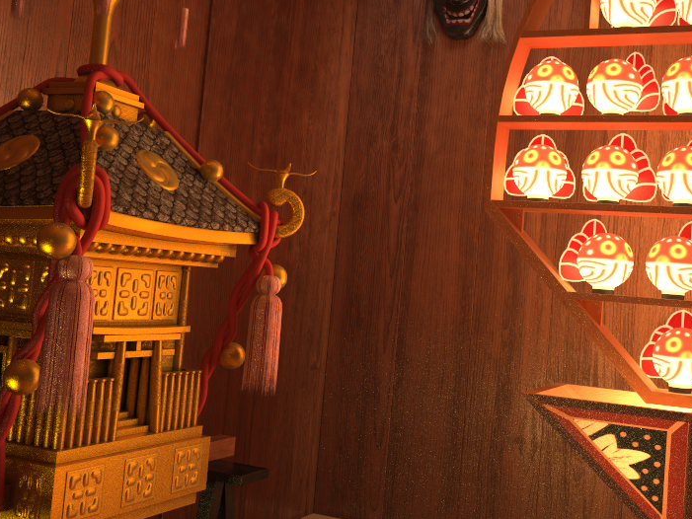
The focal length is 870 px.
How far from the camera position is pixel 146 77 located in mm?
2240

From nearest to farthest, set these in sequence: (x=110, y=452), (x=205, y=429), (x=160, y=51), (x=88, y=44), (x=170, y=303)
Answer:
(x=110, y=452), (x=170, y=303), (x=88, y=44), (x=160, y=51), (x=205, y=429)

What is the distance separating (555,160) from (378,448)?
131 centimetres

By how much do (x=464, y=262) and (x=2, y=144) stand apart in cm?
168

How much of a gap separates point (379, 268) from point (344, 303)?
0.18 metres

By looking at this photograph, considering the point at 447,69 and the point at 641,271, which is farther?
the point at 447,69

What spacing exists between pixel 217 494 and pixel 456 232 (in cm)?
139

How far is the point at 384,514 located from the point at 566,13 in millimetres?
1783

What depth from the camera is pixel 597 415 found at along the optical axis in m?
1.93

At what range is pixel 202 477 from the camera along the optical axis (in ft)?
5.64

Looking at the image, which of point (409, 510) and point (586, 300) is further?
point (409, 510)

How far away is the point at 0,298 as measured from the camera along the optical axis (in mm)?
1554

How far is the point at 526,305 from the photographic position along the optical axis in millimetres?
2789

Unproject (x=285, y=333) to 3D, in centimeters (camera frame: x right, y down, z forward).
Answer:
(-19, 24, 288)

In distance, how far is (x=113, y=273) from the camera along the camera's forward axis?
155 centimetres

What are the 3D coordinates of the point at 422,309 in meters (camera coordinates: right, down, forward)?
(0.26, 0.17, 2.96)

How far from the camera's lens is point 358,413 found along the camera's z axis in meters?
3.05

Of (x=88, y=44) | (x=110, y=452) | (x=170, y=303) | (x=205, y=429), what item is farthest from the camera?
(x=205, y=429)

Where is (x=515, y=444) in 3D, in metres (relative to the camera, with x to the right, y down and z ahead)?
(0.54, 0.60, 2.78)

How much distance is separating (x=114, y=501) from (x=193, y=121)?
118cm

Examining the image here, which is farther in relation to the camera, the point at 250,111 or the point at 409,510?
the point at 409,510

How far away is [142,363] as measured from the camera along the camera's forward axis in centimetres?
162

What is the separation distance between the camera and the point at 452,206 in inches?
115
